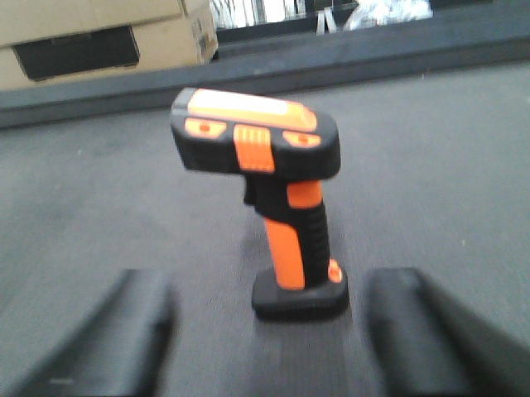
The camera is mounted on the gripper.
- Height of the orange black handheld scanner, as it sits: 18.5 centimetres
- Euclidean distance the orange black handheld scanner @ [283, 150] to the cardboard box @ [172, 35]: 64.5 centimetres
